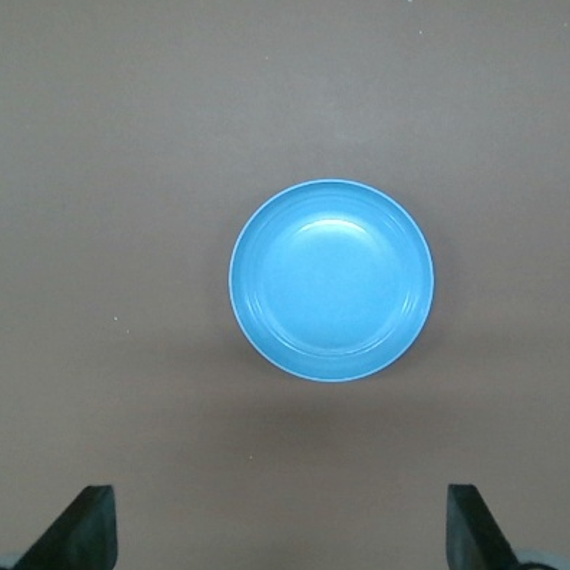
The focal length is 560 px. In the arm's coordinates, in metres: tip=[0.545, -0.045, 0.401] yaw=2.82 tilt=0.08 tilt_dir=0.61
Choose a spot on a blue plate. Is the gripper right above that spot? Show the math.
Blue plate: at (332, 281)
Where the gripper would land: (327, 287)
Gap right in the image ≈ 0.005 m
Gap up in the image ≈ 0.006 m
Image right, in the arm's axes = (cos(yaw), sin(yaw)) = (cos(2.82), sin(2.82)) = (-0.949, 0.316)
Image up, in the arm's axes = (-sin(yaw), cos(yaw)) = (-0.316, -0.949)
Move = gap right × image right + gap up × image up = 0.005 × (-0.949, 0.316) + 0.006 × (-0.316, -0.949) = (-0.007, -0.004) m
New position = tip + move = (0.545, -0.045) + (-0.007, -0.004) = (0.538, -0.049) m
Length of the move = √((-0.007)² + (-0.004)²) = 0.008 m
Lined up (within 0.02 m)? 0.008 < 0.02, so yes
